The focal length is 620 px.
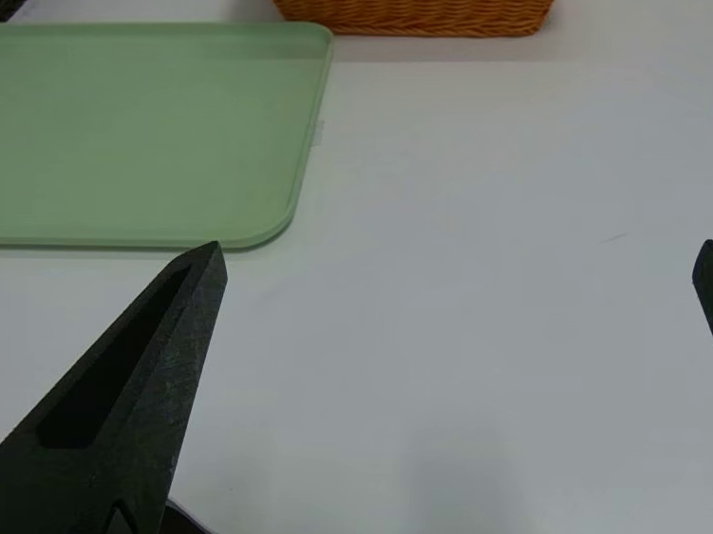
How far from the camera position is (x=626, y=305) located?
331 millimetres

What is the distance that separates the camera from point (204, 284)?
0.11 meters

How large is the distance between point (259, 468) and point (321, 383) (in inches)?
2.04

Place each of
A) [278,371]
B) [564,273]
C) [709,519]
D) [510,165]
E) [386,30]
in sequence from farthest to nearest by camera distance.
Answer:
1. [386,30]
2. [510,165]
3. [564,273]
4. [278,371]
5. [709,519]

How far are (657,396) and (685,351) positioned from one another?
0.03 meters

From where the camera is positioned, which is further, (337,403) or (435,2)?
(435,2)

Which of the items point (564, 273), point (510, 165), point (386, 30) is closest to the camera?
point (564, 273)

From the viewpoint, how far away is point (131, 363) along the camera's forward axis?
92 mm

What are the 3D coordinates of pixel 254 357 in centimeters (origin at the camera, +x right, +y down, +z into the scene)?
(-5.3, 4.8, 33.1)

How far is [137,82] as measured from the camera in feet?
1.69

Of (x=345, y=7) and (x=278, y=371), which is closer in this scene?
(x=278, y=371)

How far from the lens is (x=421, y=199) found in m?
0.40

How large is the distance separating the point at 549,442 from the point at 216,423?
0.16 meters

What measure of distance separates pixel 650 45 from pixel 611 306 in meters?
0.29

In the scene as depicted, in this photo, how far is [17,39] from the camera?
0.58 metres

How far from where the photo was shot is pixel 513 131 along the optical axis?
17.47 inches

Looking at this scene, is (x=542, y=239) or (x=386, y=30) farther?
(x=386, y=30)

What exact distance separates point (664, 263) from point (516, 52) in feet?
0.81

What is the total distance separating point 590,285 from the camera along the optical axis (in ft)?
1.13

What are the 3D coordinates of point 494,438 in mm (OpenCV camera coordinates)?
(66, 82, 287)

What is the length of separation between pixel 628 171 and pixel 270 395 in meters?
0.28

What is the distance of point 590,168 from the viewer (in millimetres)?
410

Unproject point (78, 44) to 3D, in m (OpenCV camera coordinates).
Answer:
(-0.243, -0.196, 0.566)
